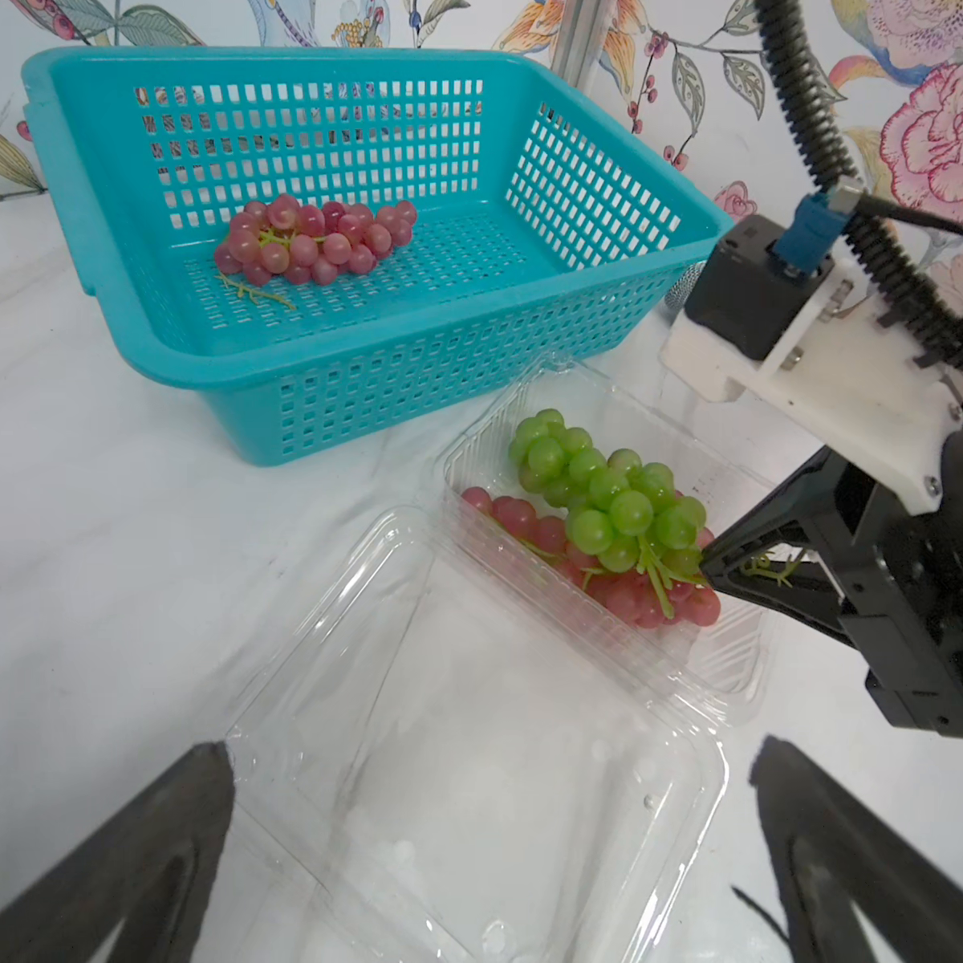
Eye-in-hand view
Query: Should the TCP slide left or right to align with the teal basket seen at (400, 392)? Answer in a sentence.
Result: The side of the gripper that the teal basket seen at (400, 392) is on is the left.
Query: Compute the distance along the gripper's forward axis from the finger tips to the teal basket seen at (400, 392). Answer in inches. Answer in a sentence.
Result: The fingertips would draw even with the teal basket seen at (400, 392) after a forward move of 8.4 in.
